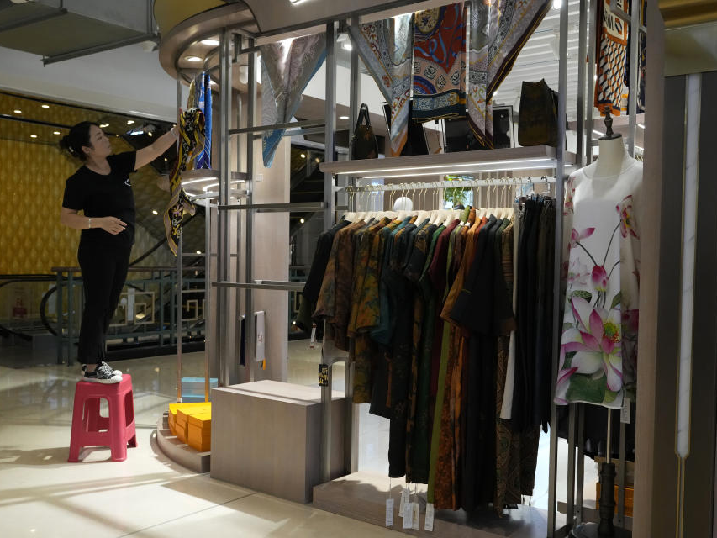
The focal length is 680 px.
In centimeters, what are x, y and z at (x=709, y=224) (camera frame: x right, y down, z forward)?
(60, -8, 117)

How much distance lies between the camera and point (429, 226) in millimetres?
2876

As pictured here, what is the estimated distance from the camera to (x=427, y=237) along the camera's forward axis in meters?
2.82

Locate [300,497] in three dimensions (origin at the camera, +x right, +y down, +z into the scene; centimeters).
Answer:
(-28, 110, 328)

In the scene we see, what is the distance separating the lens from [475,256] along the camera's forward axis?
2.63m

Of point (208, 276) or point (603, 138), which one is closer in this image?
point (603, 138)

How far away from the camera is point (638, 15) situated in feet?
8.50

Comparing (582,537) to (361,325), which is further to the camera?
(361,325)

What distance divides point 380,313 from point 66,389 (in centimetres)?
419

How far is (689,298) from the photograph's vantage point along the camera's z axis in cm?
119

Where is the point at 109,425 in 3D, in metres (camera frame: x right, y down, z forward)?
(-1.47, 0.93, 4.05)

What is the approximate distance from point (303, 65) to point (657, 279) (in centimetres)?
280

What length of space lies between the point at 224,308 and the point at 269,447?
895 millimetres

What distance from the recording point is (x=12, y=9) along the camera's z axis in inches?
210

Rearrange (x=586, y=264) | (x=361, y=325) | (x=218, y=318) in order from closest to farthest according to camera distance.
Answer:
(x=586, y=264) → (x=361, y=325) → (x=218, y=318)

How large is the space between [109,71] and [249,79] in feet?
12.6

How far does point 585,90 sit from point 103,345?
3134mm

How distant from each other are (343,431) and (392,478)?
34 cm

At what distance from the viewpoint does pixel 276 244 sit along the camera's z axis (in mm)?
5068

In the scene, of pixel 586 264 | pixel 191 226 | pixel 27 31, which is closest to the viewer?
pixel 586 264

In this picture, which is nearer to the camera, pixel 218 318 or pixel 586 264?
pixel 586 264

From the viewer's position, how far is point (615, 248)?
230 cm

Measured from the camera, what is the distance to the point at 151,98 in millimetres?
7451
